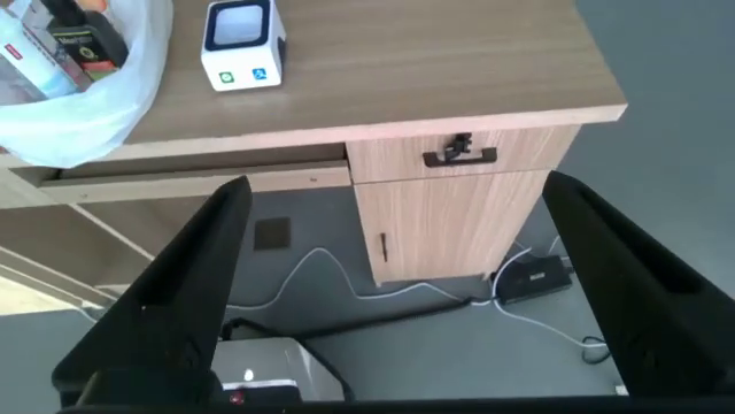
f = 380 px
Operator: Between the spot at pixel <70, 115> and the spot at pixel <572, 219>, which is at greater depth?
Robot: The spot at pixel <70, 115>.
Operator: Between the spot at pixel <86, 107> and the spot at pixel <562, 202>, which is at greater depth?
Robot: The spot at pixel <86, 107>.
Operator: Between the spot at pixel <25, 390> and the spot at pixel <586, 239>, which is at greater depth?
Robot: The spot at pixel <25, 390>.
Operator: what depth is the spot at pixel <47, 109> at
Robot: 41.2 cm.
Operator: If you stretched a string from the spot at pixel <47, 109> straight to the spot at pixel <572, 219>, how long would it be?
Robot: 52.7 cm.
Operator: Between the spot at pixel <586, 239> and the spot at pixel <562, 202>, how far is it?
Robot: 1.5 cm.
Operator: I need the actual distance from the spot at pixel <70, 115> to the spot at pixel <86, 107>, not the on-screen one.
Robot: 1.9 cm.
